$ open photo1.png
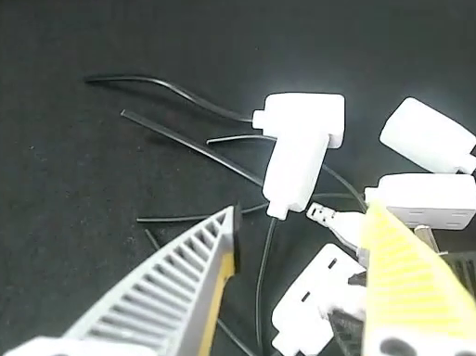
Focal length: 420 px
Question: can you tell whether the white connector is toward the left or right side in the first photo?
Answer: Right.

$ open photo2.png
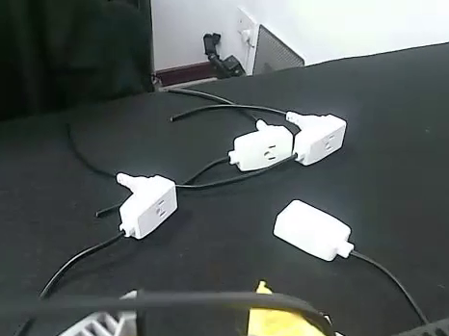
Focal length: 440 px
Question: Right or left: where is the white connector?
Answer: Left.

